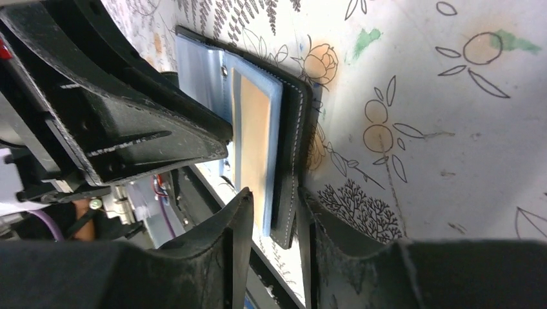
The flowery table cover located at (424, 69) sits 0.092 meters from the gripper's fingertips.
